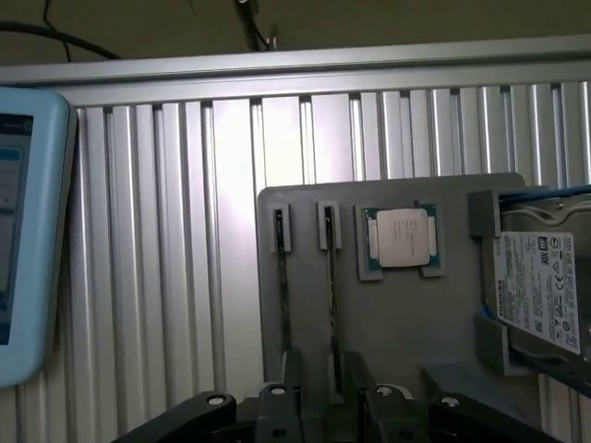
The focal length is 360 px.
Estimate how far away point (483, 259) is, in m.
0.27
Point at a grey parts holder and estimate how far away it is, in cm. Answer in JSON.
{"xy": [388, 323], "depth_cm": 27.9}
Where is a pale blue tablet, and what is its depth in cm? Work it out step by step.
Pixel: (28, 231)
Opposite edges: (37, 89), (37, 372)
Apparent size = 372 - 89 = 283 px
Actual size ≈ 20.2 cm
Distance = focal length · actual size / apparent size = 360 · 20.2 / 283 = 25.7 cm
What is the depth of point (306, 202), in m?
0.28
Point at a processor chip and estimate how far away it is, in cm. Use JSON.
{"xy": [402, 238], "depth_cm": 26.7}
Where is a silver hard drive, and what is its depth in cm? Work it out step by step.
Pixel: (539, 286)
Opposite edges: (536, 194), (536, 370)
Apparent size = 370 - 194 = 176 px
Actual size ≈ 10.8 cm
Distance = focal length · actual size / apparent size = 360 · 10.8 / 176 = 22.1 cm
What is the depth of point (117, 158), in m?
0.29
